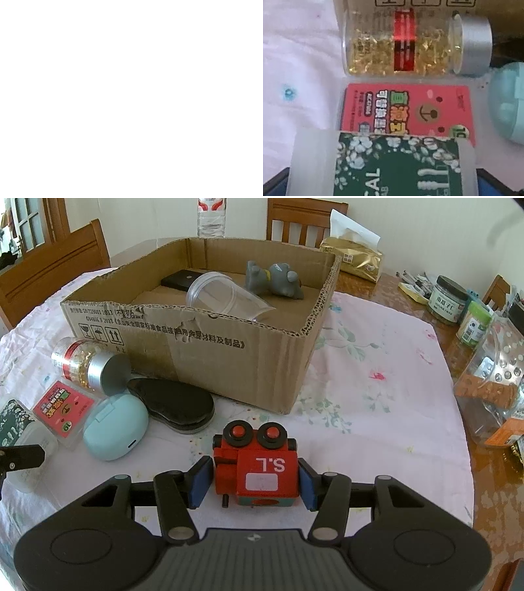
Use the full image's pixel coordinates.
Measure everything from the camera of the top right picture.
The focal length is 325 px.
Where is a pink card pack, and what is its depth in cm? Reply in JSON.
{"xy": [407, 111], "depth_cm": 19.0}
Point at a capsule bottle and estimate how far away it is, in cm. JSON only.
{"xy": [415, 44], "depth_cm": 18.5}
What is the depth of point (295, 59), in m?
0.23
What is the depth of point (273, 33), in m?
0.25
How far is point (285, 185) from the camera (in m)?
0.12
